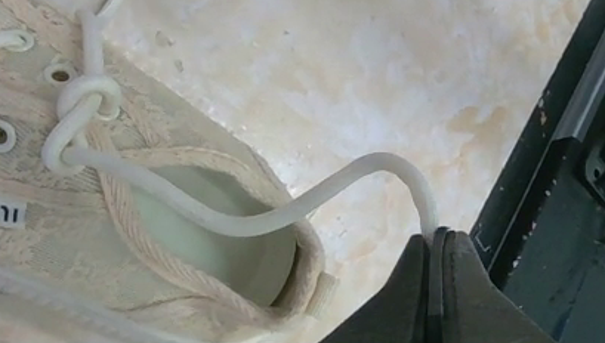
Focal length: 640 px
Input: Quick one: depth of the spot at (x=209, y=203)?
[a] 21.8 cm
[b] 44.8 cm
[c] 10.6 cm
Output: a
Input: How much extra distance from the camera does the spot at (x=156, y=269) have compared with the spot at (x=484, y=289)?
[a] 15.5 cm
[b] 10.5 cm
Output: b
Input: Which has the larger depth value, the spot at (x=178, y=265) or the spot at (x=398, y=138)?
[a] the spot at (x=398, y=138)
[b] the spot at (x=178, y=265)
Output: a
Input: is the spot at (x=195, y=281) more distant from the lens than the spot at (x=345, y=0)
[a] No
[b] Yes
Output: a
